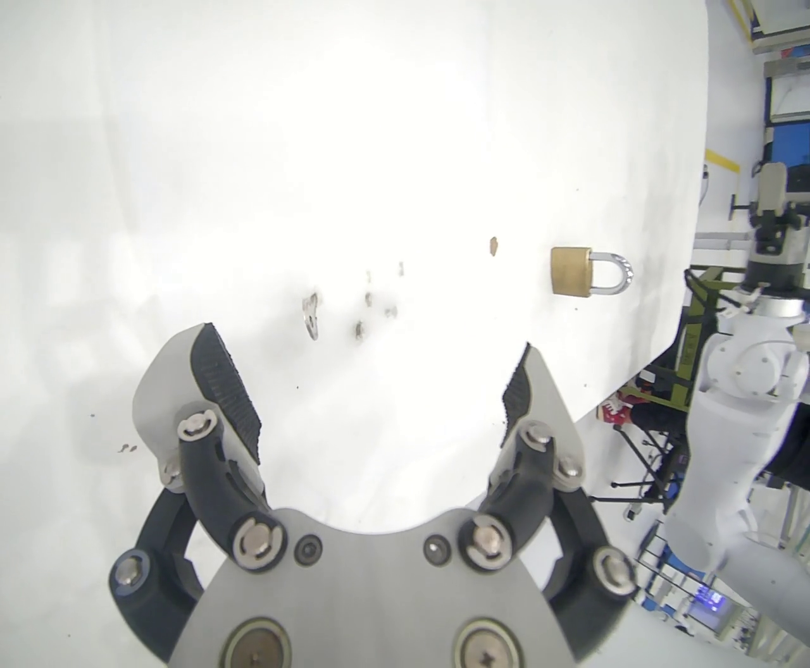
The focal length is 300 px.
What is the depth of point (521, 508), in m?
0.068
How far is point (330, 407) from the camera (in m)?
0.185
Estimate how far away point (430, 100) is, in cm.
17.4
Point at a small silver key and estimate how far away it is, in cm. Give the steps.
Pixel: (311, 314)
Edge pixels: (310, 295), (310, 337)
Size in pixels = 337 - 295 = 42 px
True size ~ 2.3 cm
Distance = focal length * true size / size in pixels = 300 * 2.3 / 42 = 16.4 cm
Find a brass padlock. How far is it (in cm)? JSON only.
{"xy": [585, 272], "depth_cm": 25.8}
